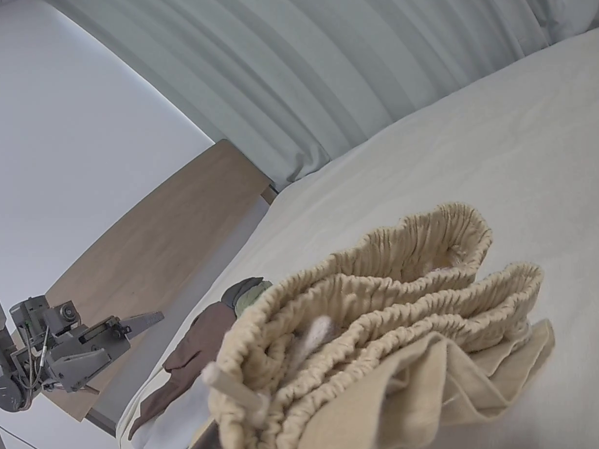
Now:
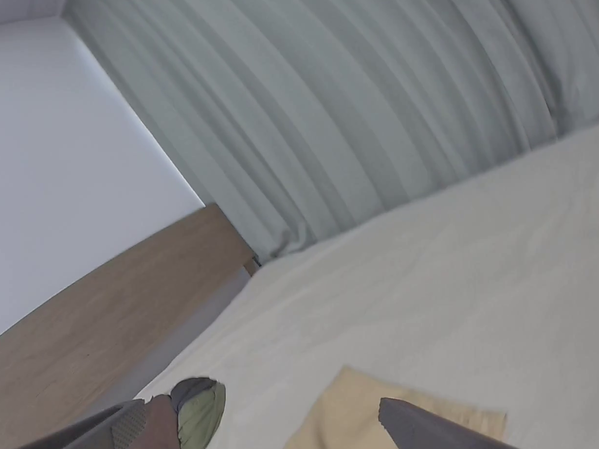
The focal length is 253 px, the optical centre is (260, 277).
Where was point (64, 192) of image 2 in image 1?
[81, 151]
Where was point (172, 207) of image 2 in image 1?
[183, 149]
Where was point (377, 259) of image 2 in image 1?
[391, 158]
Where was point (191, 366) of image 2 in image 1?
[234, 277]
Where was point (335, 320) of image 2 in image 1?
[362, 206]
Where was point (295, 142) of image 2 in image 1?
[298, 66]
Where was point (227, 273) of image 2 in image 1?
[249, 202]
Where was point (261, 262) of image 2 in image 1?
[278, 189]
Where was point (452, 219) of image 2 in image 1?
[455, 116]
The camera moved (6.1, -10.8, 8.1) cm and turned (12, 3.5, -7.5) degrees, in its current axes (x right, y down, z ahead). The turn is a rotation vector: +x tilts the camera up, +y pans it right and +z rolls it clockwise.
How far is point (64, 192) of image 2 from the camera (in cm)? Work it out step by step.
Match in image 1: (81, 151)
Lens distortion: too large to triangulate
Depth by eye ~ 95.1 cm
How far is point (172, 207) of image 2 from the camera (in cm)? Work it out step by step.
Match in image 1: (183, 149)
Lens distortion: too large to triangulate
Depth by eye ~ 130.7 cm
